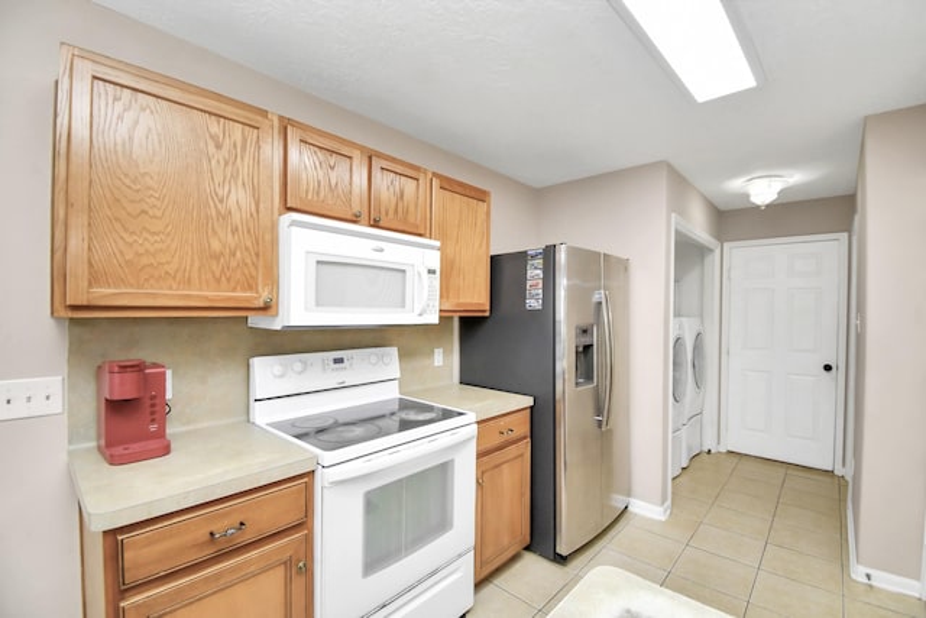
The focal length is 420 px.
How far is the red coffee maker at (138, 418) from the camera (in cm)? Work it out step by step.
Opposite edges: (133, 359), (133, 463)
Real size ≈ 33.7 cm
Size in pixels = 463 − 359 = 104 px
Depth = focal length × real size / size in pixels = 420 × 33.7 / 104 = 136.1 cm
